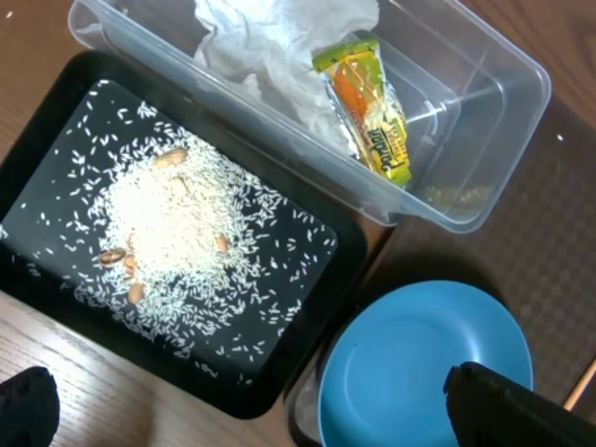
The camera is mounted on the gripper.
From the fingertips, how far forward (along the gripper axis) is the tray at <16, 242>?
9.0 inches
Measured only along the gripper's pointing direction, how far away from the fingertips is the snack wrapper at <349, 66>?
11.1 inches
Gripper needs to face the snack wrapper at <349, 66>. What's the shift across and up/down?
right: 3.1 inches / up: 1.8 inches
which way to nudge the arm for the tray at <16, 242>, left or right
left
